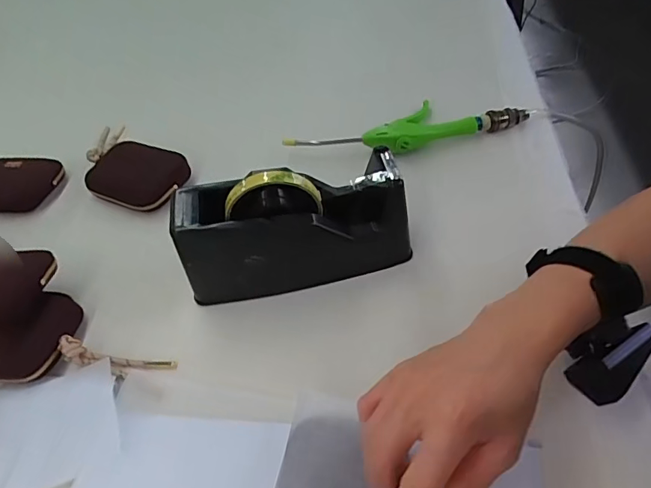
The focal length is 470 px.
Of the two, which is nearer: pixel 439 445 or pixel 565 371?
pixel 439 445

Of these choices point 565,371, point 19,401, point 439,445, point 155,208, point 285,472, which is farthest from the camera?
point 155,208

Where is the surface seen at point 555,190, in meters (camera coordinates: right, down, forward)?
(0.253, -0.059, 0.513)

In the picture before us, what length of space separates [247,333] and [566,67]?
2.145m

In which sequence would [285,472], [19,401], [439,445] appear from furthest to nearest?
[19,401] → [285,472] → [439,445]

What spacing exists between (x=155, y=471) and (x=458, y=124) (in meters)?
0.451

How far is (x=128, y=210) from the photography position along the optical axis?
510 millimetres

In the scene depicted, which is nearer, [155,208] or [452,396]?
[452,396]

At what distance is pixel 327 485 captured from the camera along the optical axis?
29.1 centimetres

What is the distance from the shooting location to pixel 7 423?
0.360 m

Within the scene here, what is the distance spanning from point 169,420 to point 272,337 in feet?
0.333

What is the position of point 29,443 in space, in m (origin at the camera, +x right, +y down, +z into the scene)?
(-0.224, 0.151, 0.352)

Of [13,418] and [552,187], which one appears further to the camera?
[552,187]

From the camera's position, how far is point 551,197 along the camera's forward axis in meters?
0.510

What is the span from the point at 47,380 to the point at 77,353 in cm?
3.2

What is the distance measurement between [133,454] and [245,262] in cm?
16.7

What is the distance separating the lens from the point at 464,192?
0.517 m

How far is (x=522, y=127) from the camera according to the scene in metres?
0.544

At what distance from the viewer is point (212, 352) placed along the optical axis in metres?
0.393

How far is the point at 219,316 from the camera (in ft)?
1.367

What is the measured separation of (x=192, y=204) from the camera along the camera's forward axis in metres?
0.386

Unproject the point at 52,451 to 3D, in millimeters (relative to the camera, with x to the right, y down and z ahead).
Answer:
(-205, 156, 350)

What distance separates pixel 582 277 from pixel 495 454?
12.8 centimetres
